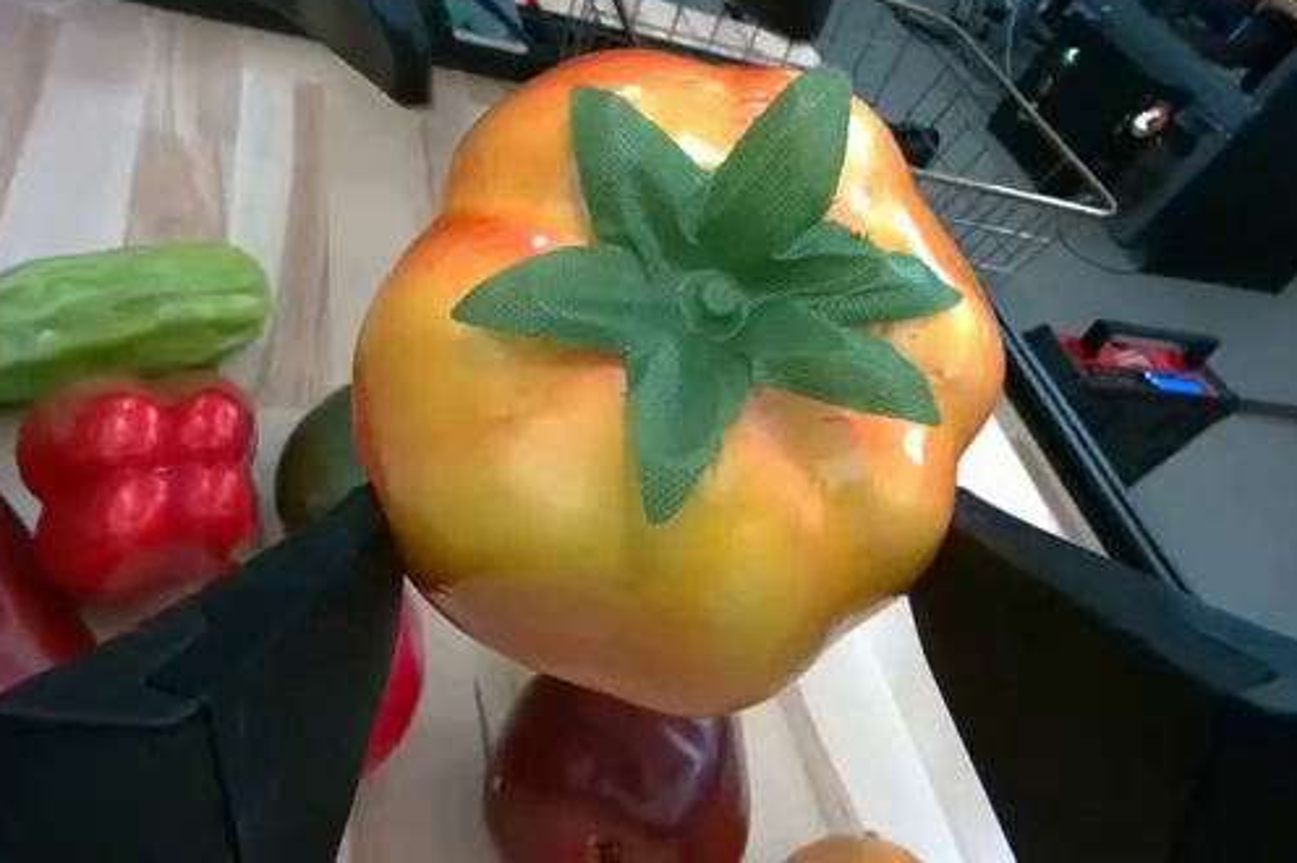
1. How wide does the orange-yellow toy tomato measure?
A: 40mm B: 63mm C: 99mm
B
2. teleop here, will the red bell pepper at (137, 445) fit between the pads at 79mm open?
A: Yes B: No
A
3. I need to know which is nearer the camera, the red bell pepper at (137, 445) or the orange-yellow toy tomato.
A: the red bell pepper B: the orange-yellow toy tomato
B
